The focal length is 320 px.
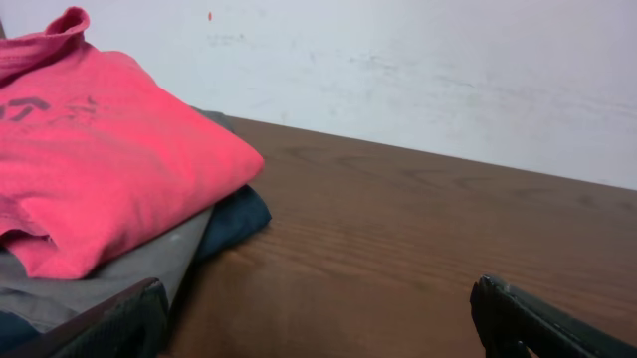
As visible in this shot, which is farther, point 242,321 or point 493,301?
point 242,321

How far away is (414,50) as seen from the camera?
0.553m

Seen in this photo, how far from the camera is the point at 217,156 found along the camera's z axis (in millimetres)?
277

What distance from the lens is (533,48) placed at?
1.776ft

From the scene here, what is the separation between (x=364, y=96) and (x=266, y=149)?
212 millimetres

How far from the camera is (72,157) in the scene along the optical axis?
0.211 m

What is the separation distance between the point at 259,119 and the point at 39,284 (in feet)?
1.589

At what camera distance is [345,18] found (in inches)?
21.04

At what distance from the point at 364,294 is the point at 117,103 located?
0.283m

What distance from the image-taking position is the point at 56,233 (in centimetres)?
18.3

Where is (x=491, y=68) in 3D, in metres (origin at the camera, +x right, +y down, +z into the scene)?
(0.297, -0.195, 0.560)

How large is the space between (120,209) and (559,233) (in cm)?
54.4

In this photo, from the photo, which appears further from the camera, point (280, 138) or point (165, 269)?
point (280, 138)

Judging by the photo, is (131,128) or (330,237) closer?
(131,128)

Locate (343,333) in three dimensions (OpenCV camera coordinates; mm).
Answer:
(19, 128, 268)

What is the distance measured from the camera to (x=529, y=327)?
71mm

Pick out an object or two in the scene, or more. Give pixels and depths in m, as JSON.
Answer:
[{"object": "grey garment", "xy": [149, 264], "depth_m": 0.212}, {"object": "T-shirt", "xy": [109, 149], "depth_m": 0.231}]

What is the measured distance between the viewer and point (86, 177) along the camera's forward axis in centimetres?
20.4
